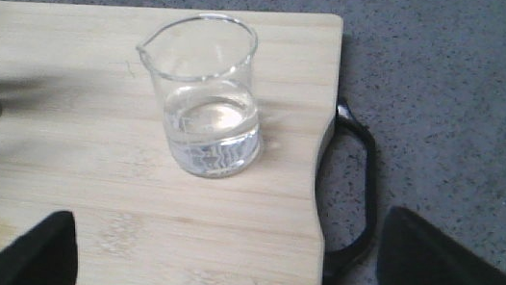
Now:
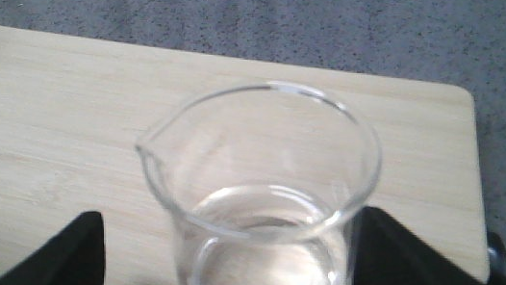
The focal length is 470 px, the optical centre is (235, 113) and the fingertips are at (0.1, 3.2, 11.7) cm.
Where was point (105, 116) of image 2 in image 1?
[94, 56]
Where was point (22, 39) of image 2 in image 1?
[17, 9]
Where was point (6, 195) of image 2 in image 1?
[39, 109]
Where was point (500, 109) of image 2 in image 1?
[368, 28]
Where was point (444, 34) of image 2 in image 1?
out of view
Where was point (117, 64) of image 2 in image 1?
[96, 20]
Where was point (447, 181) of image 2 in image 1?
[318, 71]
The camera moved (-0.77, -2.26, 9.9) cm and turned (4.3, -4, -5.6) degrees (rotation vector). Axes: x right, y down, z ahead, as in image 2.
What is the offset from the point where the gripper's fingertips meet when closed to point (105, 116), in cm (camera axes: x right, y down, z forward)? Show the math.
Match in image 1: (94, 56)
Lens distortion: small
With the camera's turn undone = (94, 56) rotated by (-4.3, 4, 5.6) degrees = (134, 81)
Parallax in y = 81 - 116 = -35 px
Pixels from centre = 81 - 113 = -32 px
Depth = (focal length * move down - pixels from centre * move ahead) / parallax = (470 * (-2.26) - (-32) * 9.9) / (-35) = (-1062.2 - (-316.8)) / (-35) = -745.4 / (-35) = 21.3 cm
Right of the camera = (x - centre x) * depth / focal length = (105 - 235) * 21.3 / 470 = -5.9 cm
Down from the camera = (y - centre y) * depth / focal length = (116 - 113) * 21.3 / 470 = 0.1 cm
From the fingertips = (right, down, depth) - fingertips = (-5.9, 0.1, 21.3) - (0.1, 3.2, 11.7) = (-6.0, -3.1, 9.6) cm
Is that point where the fingertips would close? no
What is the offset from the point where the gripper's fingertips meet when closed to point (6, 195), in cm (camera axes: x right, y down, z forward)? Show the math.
Match in image 1: (39, 109)
Lens distortion: small
With the camera's turn undone = (39, 109) rotated by (-4.3, 4, 5.6) degrees = (76, 127)
Parallax in x = 76 - 6 = 70 px
Pixels from centre = 76 - 235 = -159 px
Depth = (focal length * move right - pixels from centre * move ahead) / parallax = (470 * (-0.77) - (-159) * 9.9) / 70 = (-361.9 - (-1574.1)) / 70 = 1212.2 / 70 = 17.3 cm
Right of the camera = (x - centre x) * depth / focal length = (6 - 235) * 17.3 / 470 = -8.4 cm
Down from the camera = (y - centre y) * depth / focal length = (195 - 113) * 17.3 / 470 = 3.0 cm
From the fingertips = (right, down, depth) - fingertips = (-8.4, 3.0, 17.3) - (0.1, 3.2, 11.7) = (-8.5, -0.2, 5.6) cm
Is that point where the fingertips would close? no
